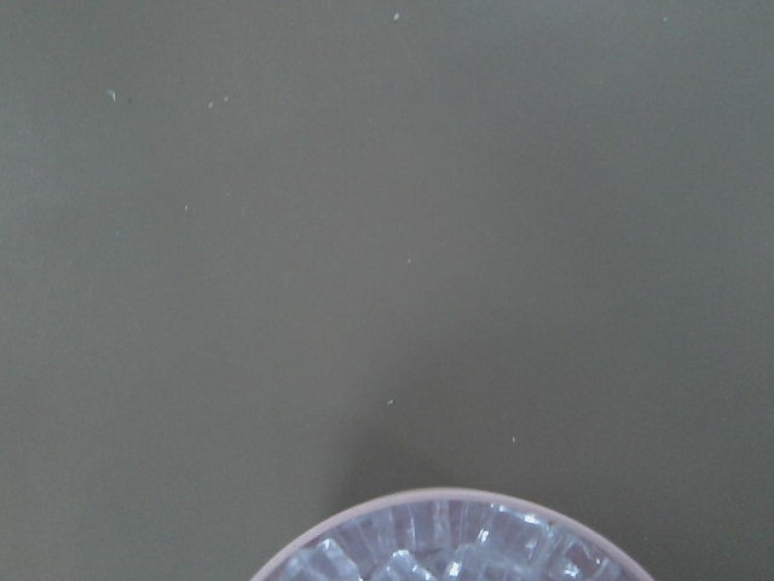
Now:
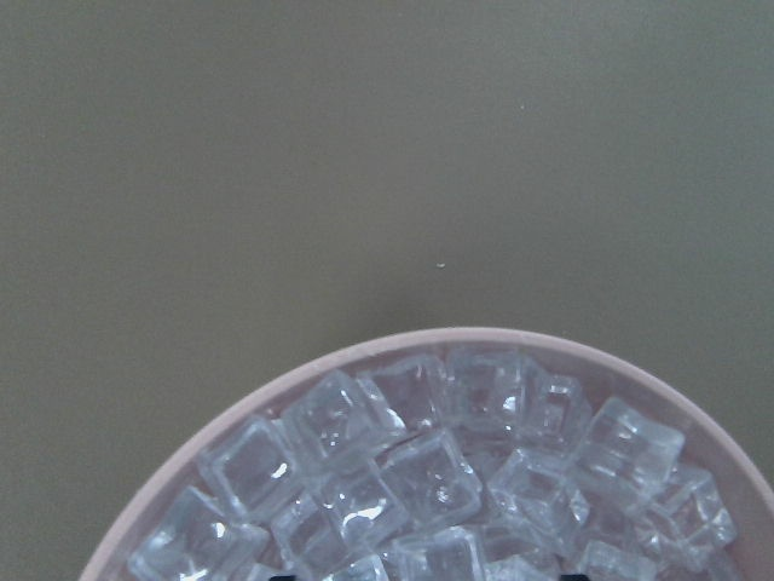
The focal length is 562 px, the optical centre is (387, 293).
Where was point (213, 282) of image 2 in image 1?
[236, 474]
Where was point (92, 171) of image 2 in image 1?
[134, 427]
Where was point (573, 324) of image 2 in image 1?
[512, 408]
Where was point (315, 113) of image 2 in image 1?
[263, 326]
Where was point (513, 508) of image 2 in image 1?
out of view
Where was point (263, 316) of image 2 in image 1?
[278, 486]
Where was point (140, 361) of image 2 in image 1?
[208, 546]
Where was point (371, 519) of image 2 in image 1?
out of view
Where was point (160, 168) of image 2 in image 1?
[175, 408]
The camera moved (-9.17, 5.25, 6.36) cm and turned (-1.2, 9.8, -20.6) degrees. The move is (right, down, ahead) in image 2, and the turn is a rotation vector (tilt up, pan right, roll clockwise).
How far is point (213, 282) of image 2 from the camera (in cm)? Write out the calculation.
In image 1: (236, 474)
Lens distortion: small
Without the rotation = (236, 474) rotated by (1.2, -9.8, 20.6) degrees = (73, 387)
Parallax in x = 73 − 213 = -140 px
Pixels from centre = 73 − 387 = -314 px
Depth = (focal length × move right − pixels from centre × move ahead) / parallax = (562 × (-9.17) − (-314) × 6.36) / (-140) = (-5153.54 − (-1997.04)) / (-140) = -3156.5 / (-140) = 22.5 cm
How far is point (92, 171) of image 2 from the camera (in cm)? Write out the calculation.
In image 1: (134, 427)
Lens distortion: small
Without the rotation = (134, 427) rotated by (1.2, -9.8, 20.6) degrees = (-23, 303)
Parallax in y = 303 − 171 = 132 px
Pixels from centre = 303 − 293 = 10 px
Depth = (focal length × move down − pixels from centre × move ahead) / parallax = (562 × 5.25 − 10 × 6.36) / 132 = (2950.5 − 63.6) / 132 = 2886.9 / 132 = 21.9 cm
